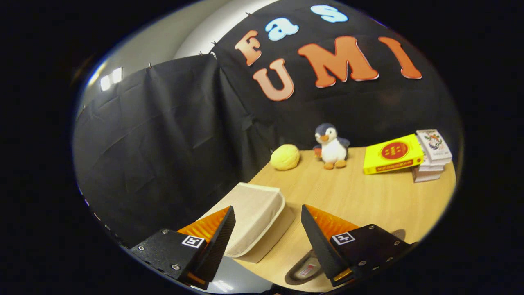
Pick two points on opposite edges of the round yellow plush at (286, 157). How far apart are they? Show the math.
Physical size ≈ 16.0 cm
Opposite edges: (270, 157), (299, 157)
Apparent size = 299 - 270 = 29 px
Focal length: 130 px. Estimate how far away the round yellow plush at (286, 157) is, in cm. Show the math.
Depth = focal length · physical size / apparent size = 130 · 16.0 / 29 = 71.7 cm
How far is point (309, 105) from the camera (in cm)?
76.9
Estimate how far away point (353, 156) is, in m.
0.578
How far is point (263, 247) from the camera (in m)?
0.296
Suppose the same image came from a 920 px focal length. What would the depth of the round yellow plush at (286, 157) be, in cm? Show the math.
Depth = focal length · physical size / apparent size = 920 · 16.0 / 29 = 507.6 cm
